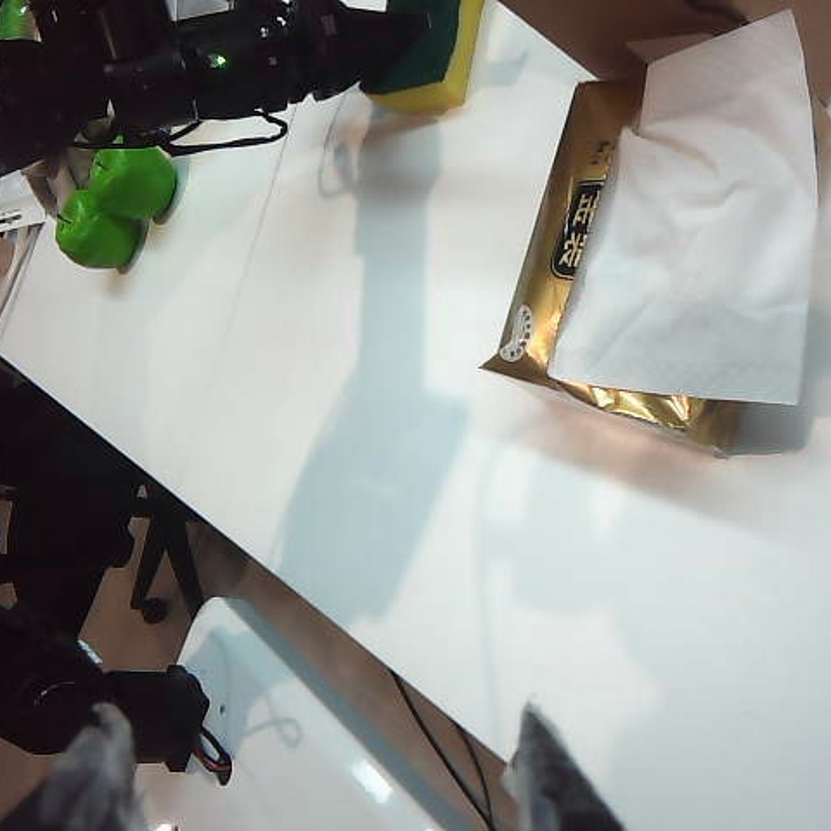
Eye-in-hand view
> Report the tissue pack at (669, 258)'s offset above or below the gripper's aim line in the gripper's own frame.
Down: 2.1cm.
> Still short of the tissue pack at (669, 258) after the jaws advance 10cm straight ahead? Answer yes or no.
Yes.
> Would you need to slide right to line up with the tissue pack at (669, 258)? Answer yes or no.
Yes.
